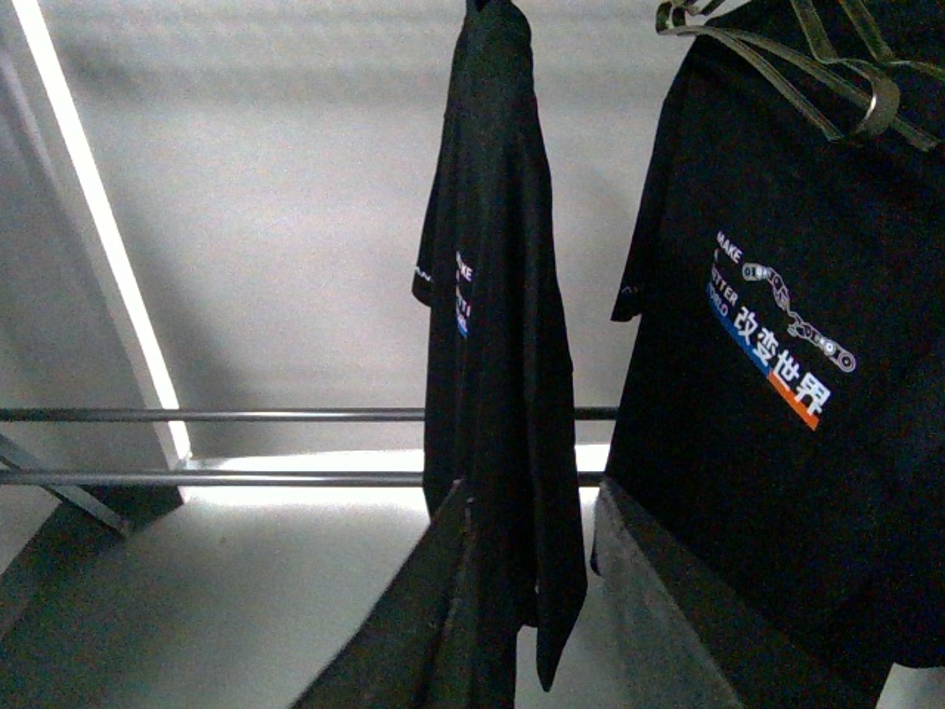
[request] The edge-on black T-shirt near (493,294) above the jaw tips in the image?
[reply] Yes
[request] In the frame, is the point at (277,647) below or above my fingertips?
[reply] Below
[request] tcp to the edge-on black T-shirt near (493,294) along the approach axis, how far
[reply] About 231 mm
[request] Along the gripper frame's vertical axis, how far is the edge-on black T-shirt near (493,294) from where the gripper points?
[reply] 64 mm down
